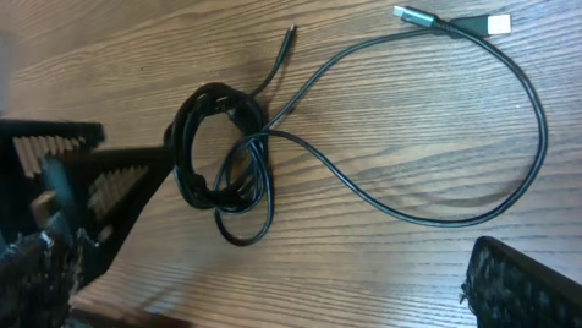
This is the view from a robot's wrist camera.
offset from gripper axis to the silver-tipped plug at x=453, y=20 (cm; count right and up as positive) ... [12.5, 1.1]
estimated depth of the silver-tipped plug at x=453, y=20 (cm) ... 28.6
